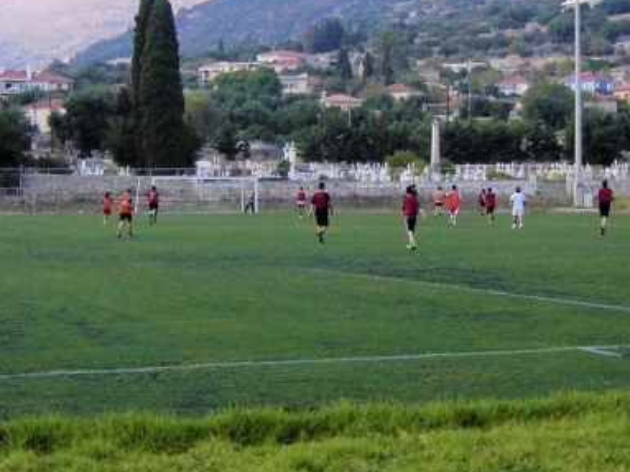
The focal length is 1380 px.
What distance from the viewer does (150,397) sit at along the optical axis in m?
9.67

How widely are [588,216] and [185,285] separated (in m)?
36.3

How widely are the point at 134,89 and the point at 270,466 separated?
6902 centimetres

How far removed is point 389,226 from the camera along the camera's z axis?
44.8m

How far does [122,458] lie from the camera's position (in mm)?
7457

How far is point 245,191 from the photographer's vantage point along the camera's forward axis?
6388cm

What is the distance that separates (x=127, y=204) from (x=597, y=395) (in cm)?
2782

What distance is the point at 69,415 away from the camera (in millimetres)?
8714

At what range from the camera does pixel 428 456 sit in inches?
292

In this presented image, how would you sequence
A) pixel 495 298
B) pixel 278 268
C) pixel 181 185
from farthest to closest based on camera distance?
pixel 181 185, pixel 278 268, pixel 495 298

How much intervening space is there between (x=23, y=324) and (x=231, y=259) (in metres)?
12.0

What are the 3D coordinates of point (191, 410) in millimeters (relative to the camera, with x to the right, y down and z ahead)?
(-805, 1136, 9065)

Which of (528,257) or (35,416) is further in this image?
(528,257)

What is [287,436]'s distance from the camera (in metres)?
8.06

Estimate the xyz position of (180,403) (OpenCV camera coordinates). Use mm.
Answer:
(-910, 1130, 9362)

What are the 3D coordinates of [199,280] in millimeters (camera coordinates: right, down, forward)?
(-1748, 672, 21003)

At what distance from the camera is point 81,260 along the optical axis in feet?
86.0

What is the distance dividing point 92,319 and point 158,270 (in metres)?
8.17

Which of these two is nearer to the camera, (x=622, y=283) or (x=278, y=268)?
(x=622, y=283)

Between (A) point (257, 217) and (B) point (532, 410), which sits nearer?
(B) point (532, 410)

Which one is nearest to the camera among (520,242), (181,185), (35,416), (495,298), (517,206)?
(35,416)

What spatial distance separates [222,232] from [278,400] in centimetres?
2968

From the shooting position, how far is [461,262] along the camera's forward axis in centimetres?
2532
